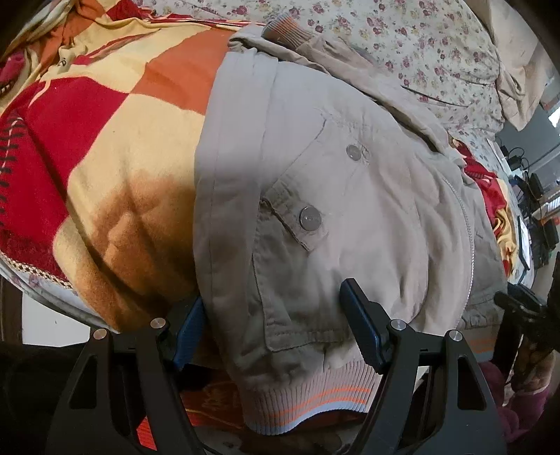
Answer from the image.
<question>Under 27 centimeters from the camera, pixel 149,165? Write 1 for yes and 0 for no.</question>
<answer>1</answer>
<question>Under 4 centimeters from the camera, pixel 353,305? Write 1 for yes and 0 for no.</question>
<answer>0</answer>
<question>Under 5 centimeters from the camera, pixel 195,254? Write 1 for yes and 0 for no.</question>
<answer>0</answer>
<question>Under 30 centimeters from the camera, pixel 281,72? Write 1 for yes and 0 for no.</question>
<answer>1</answer>
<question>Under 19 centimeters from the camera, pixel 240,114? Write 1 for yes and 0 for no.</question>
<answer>1</answer>
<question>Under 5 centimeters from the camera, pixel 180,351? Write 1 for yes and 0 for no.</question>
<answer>0</answer>
